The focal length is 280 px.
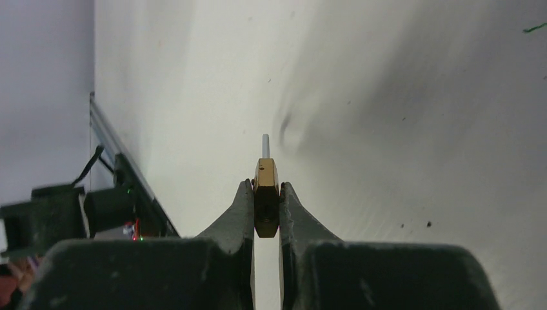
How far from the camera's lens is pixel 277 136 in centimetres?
20.3

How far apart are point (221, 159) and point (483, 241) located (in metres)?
0.20

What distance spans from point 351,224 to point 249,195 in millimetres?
76

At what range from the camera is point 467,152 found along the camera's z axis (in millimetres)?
119

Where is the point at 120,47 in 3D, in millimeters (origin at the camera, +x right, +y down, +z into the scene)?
(-230, -164, 420)

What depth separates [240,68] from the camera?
8.74 inches

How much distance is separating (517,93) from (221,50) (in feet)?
0.66

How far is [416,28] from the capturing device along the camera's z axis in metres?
0.13

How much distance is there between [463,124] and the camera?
0.391ft

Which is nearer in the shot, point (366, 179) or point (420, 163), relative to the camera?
point (420, 163)

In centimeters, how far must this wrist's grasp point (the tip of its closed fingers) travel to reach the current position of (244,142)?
8.8

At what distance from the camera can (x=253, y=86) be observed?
215mm

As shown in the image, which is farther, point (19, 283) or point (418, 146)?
point (19, 283)

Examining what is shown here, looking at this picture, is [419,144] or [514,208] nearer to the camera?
[514,208]

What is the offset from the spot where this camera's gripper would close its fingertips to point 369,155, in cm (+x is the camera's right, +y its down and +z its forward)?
(5.5, -1.7, 0.3)

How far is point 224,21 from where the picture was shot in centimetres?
23.0

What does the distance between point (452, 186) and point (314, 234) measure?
0.271 ft

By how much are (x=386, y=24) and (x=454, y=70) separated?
4.0 cm

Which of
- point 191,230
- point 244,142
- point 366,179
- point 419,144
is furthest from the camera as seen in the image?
point 191,230

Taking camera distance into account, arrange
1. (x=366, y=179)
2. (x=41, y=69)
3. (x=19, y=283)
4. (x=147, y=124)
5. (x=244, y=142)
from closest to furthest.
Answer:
1. (x=366, y=179)
2. (x=244, y=142)
3. (x=147, y=124)
4. (x=41, y=69)
5. (x=19, y=283)

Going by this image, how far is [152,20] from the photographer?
32.7 cm

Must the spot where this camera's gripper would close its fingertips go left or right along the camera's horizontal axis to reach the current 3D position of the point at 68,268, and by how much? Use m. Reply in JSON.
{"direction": "left", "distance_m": 0.022}

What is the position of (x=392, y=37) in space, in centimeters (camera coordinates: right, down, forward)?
(5.9, -5.8, 13.6)

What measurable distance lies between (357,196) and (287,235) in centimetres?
9.3

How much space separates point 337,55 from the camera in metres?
0.16

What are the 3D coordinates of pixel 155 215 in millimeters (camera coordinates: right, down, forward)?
(-162, 82, 384)

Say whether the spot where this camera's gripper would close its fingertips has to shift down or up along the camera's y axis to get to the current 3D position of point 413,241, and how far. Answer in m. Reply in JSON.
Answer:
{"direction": "down", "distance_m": 0.027}
